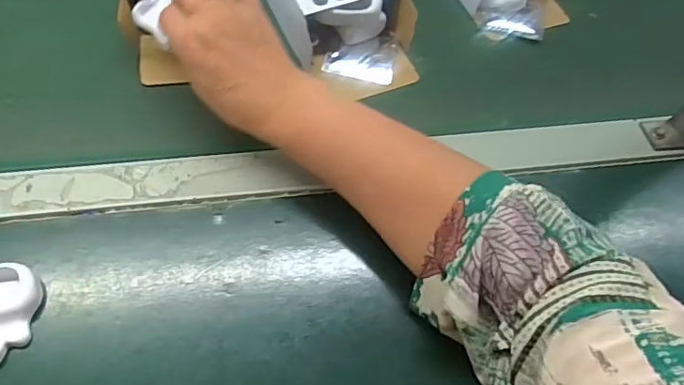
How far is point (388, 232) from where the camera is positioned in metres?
0.369

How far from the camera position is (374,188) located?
362mm

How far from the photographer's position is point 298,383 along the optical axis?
347 millimetres

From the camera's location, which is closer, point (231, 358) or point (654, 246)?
point (231, 358)

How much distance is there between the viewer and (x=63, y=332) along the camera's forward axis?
343mm

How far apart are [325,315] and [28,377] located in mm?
193

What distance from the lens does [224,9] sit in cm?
37.0

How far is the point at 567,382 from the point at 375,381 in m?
0.120

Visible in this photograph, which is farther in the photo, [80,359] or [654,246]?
[654,246]

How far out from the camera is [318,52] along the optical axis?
18.59 inches

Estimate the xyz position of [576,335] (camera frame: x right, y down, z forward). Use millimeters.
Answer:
(116, 71, 286)

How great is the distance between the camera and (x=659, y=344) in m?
0.269

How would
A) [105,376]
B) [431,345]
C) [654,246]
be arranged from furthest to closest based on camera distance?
[654,246]
[431,345]
[105,376]

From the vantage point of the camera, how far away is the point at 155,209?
0.390 meters

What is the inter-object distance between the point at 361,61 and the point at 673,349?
311 mm

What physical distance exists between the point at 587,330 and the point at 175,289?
25.0 centimetres

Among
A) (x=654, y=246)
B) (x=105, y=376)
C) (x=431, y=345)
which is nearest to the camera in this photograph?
(x=105, y=376)

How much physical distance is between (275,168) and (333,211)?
5.8cm

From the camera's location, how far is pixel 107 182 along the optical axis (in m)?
0.393

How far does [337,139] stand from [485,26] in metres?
0.239

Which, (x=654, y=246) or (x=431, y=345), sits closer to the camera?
(x=431, y=345)

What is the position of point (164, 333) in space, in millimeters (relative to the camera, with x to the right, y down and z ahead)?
(-118, 92, 350)

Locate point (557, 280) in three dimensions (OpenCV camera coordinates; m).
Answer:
(0.118, 0.047, 0.312)
